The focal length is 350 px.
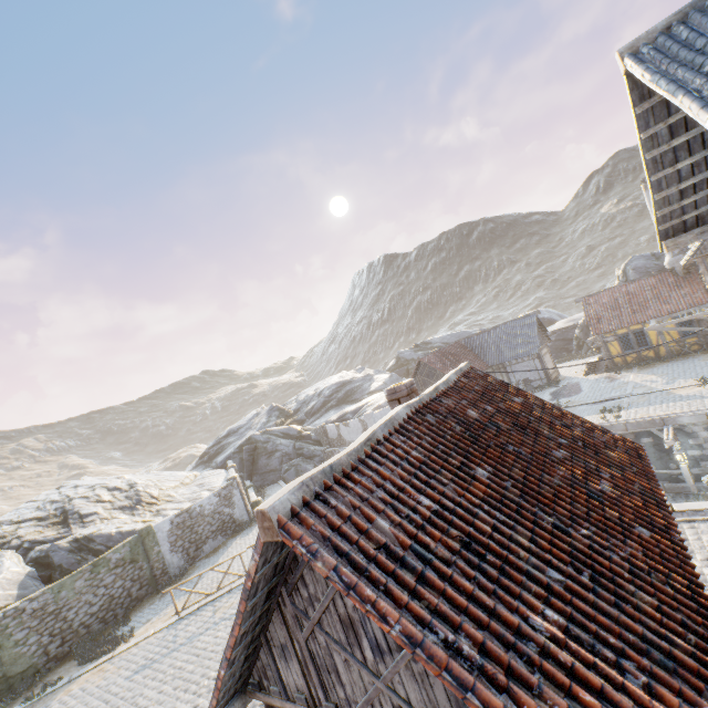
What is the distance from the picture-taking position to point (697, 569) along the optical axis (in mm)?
8031

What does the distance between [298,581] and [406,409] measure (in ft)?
9.90

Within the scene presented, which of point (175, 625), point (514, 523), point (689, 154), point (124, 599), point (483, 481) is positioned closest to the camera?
point (514, 523)

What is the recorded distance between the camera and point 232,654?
425 cm

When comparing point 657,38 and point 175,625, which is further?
point 175,625

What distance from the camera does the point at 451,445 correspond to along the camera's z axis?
5578 millimetres

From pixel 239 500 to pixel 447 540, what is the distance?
74.8 feet

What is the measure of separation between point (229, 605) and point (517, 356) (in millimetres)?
26168

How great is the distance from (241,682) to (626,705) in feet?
16.1

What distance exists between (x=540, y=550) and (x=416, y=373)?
1057 inches

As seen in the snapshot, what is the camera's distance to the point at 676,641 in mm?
3473

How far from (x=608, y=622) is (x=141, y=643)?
57.0 feet

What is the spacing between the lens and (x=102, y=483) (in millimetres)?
27672

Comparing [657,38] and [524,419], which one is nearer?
[657,38]

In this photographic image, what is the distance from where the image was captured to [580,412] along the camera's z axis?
67.7 feet

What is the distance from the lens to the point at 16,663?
13.9m

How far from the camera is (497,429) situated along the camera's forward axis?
21.7ft

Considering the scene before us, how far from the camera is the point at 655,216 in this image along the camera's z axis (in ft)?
22.4

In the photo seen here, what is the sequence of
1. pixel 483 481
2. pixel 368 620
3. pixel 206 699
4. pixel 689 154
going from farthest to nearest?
pixel 206 699 → pixel 689 154 → pixel 483 481 → pixel 368 620

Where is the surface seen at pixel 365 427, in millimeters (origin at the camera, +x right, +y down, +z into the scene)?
(980, 6205, 29859)

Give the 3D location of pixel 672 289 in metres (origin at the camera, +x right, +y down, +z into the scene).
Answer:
(21.73, -4.42, 24.19)

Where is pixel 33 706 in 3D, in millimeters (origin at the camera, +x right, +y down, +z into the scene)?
(-11252, 12379, 12438)
